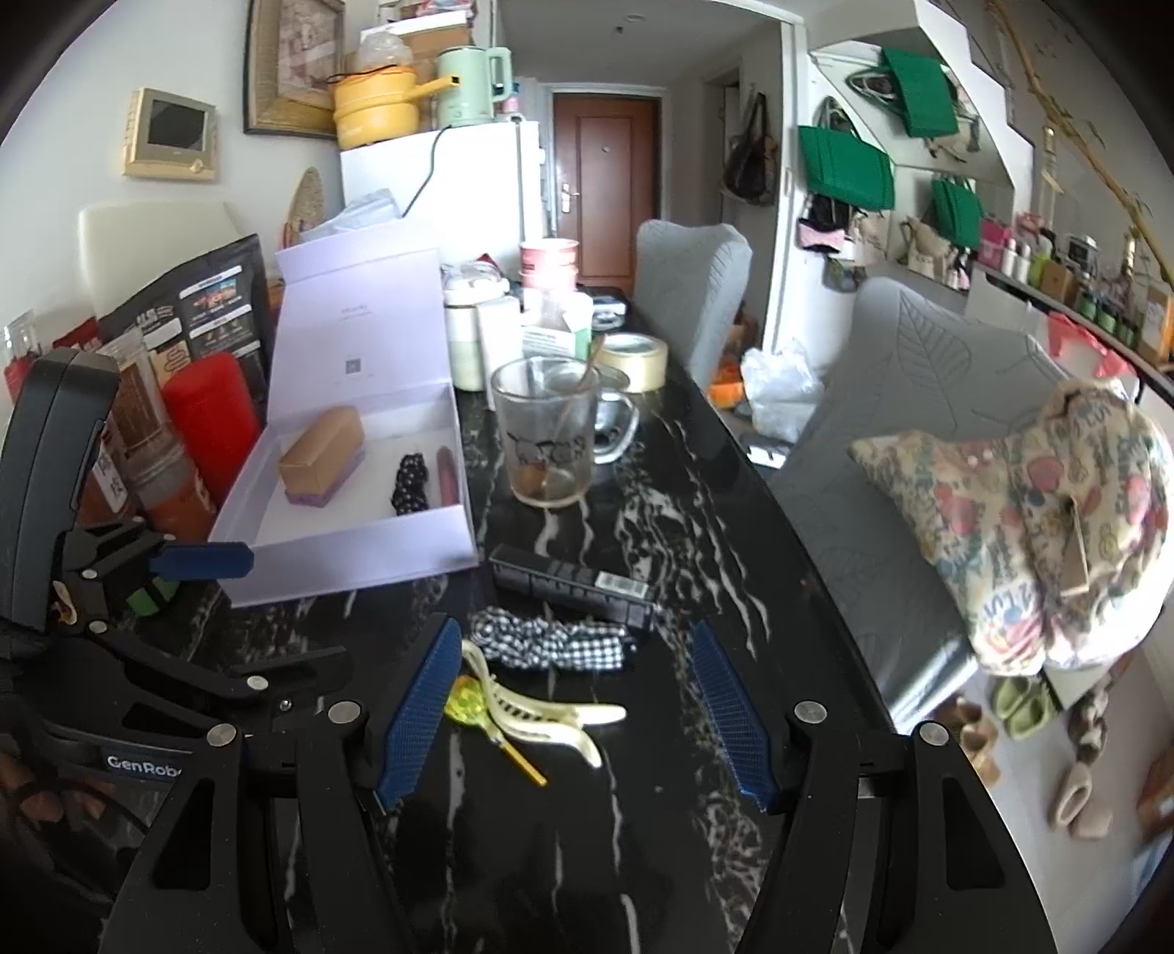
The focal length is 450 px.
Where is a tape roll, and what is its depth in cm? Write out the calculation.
Position in the image: (642, 356)
Opposite edges: (597, 358), (666, 367)
Size in the image = √((666 − 597)² + (367 − 358)²) = 70 px
Physical size ≈ 8.9 cm
Depth = focal length × physical size ÷ size in the image = 450 × 8.9 ÷ 70 = 57.2 cm
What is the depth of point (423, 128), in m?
0.827
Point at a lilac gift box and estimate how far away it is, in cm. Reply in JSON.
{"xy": [360, 329], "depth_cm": 46.3}
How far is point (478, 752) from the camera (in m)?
0.221
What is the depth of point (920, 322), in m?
0.395
